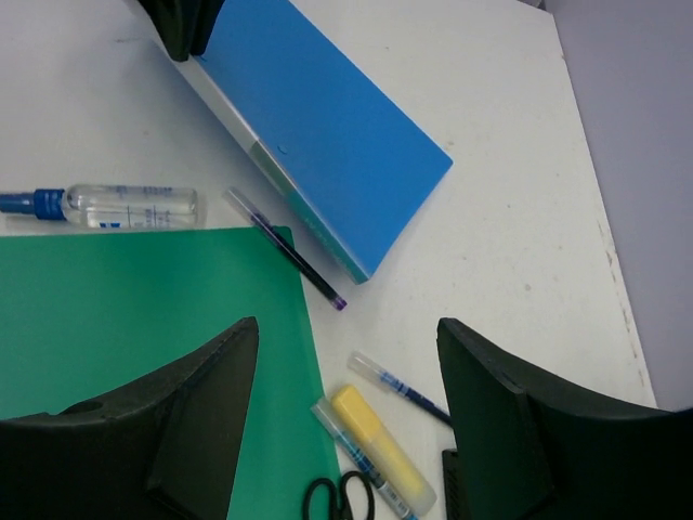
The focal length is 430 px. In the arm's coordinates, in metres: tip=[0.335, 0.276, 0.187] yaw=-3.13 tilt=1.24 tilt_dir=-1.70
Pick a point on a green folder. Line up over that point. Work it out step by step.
Green folder: pixel (100, 309)
Spot straight below the gripper: (249, 382)
Error right in the image: about -0.108 m
Error up in the image: about 0.046 m
Image right, in the arm's axes = (cos(yaw), sin(yaw)) = (cos(-3.13), sin(-3.13)) = (-1.000, -0.012)
Image up, in the arm's axes = (-sin(yaw), cos(yaw)) = (0.012, -1.000)
Move = error right * image right + error up * image up = -0.108 * (-1.000, -0.012) + 0.046 * (0.012, -1.000) = (0.109, -0.045) m
Target = tip + move = (0.335, 0.276) + (0.109, -0.045) = (0.444, 0.231) m
Distance to move = sqrt(0.109^2 + (-0.045)^2) = 0.118 m
Lined up to begin with (within 0.02 m)? 0.118 >= 0.02, so no
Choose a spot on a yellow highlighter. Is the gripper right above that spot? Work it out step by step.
Yellow highlighter: pixel (352, 408)
Spot straight below the gripper: (249, 382)
Error right in the image: about 0.078 m
Error up in the image: about -0.019 m
Image right, in the arm's axes = (cos(yaw), sin(yaw)) = (cos(-3.13), sin(-3.13)) = (-1.000, -0.012)
Image up, in the arm's axes = (-sin(yaw), cos(yaw)) = (0.012, -1.000)
Move = error right * image right + error up * image up = 0.078 * (-1.000, -0.012) + (-0.019) * (0.012, -1.000) = (-0.078, 0.018) m
Target = tip + move = (0.335, 0.276) + (-0.078, 0.018) = (0.257, 0.294) m
Distance to move = sqrt((-0.078)^2 + 0.018^2) = 0.080 m
Lined up (within 0.02 m)? 0.080 >= 0.02, so no
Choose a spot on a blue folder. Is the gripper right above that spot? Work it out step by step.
Blue folder: pixel (360, 168)
Spot straight below the gripper: (249, 382)
Error right in the image: about 0.071 m
Error up in the image: about 0.173 m
Image right, in the arm's axes = (cos(yaw), sin(yaw)) = (cos(-3.13), sin(-3.13)) = (-1.000, -0.012)
Image up, in the arm's axes = (-sin(yaw), cos(yaw)) = (0.012, -1.000)
Move = error right * image right + error up * image up = 0.071 * (-1.000, -0.012) + 0.173 * (0.012, -1.000) = (-0.069, -0.174) m
Target = tip + move = (0.335, 0.276) + (-0.069, -0.174) = (0.266, 0.102) m
Distance to move = sqrt((-0.069)^2 + (-0.174)^2) = 0.187 m
Lined up (within 0.02 m)? 0.187 >= 0.02, so no
